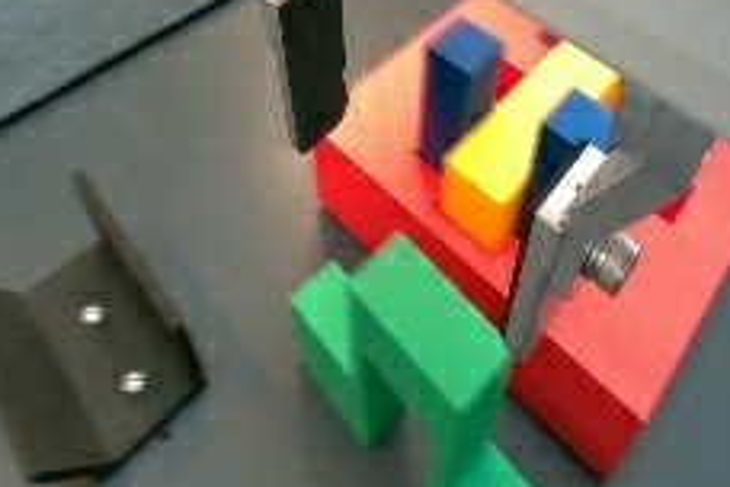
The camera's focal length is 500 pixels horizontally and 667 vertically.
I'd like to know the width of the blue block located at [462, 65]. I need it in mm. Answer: 35mm.
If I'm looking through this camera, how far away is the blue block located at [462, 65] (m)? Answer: 0.251m.
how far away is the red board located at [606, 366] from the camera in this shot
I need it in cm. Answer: 23.5cm.
